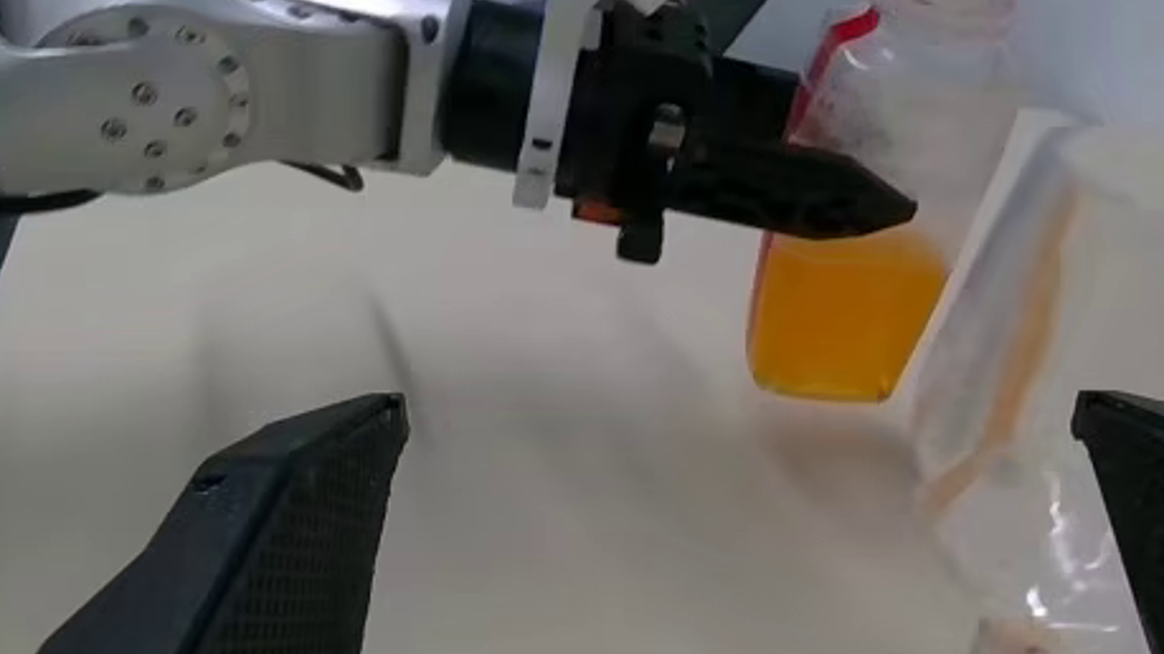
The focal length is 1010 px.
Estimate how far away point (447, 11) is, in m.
0.278
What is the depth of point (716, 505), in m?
0.329
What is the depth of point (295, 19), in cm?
26.3
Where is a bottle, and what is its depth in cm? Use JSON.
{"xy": [916, 95], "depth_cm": 28.3}
